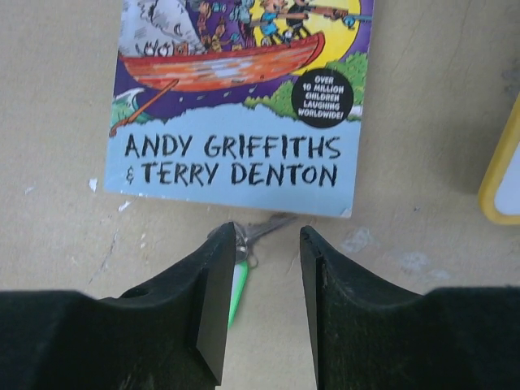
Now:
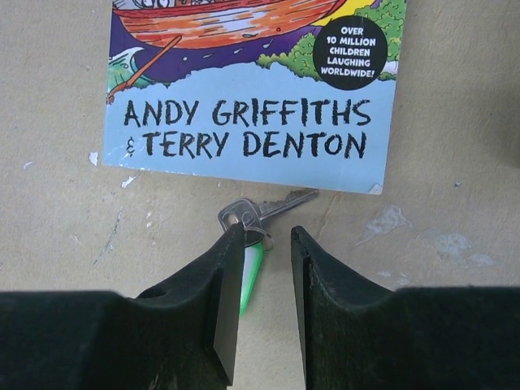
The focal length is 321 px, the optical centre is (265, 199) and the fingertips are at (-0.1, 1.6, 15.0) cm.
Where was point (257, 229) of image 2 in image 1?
[243, 249]
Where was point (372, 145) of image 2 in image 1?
[342, 175]
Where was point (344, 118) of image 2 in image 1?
[318, 152]
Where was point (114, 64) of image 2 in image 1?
[117, 103]
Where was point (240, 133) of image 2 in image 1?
[229, 164]
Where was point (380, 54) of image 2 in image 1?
[348, 100]
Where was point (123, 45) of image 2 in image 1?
[127, 87]
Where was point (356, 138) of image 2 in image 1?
[328, 169]
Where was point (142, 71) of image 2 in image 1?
[142, 109]
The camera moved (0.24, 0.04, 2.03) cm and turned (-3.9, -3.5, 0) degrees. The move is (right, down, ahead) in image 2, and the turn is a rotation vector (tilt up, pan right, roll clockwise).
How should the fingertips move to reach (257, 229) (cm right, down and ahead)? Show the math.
In image 1: (243, 249)
Lens distortion: small
Without the rotation = (243, 249) rotated by (3.9, 3.5, 0) degrees = (263, 227)
Shift in x = 263 - 257 = 6 px, too small to triangulate
Depth by eye ≈ 16.7 cm
Right of the camera = (x - centre x) × depth / focal length = (257 - 265) × 16.7 / 321 = -0.4 cm
Down from the camera = (y - centre y) × depth / focal length = (229 - 199) × 16.7 / 321 = 1.6 cm
From the fingertips = (right, down, depth) - fingertips = (-0.4, 1.6, 16.7) - (-0.1, 1.6, 15.0) = (-0.3, 0.0, 1.7) cm
Is that point where the fingertips would close? maybe
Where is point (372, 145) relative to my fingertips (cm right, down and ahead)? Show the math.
In image 1: (342, 175)
Lens distortion: small
Without the rotation = (342, 175) rotated by (3.9, 3.5, 0) degrees = (364, 152)
Shift in x = 364 - 372 = -8 px, too small to triangulate
Depth by eye ≈ 13.9 cm
Right of the camera = (x - centre x) × depth / focal length = (372 - 265) × 13.9 / 321 = 4.6 cm
Down from the camera = (y - centre y) × depth / focal length = (145 - 199) × 13.9 / 321 = -2.3 cm
From the fingertips = (right, down, depth) - fingertips = (4.6, -2.3, 13.9) - (-0.1, 1.6, 15.0) = (4.7, -3.9, -1.1) cm
Is that point where the fingertips would close? no
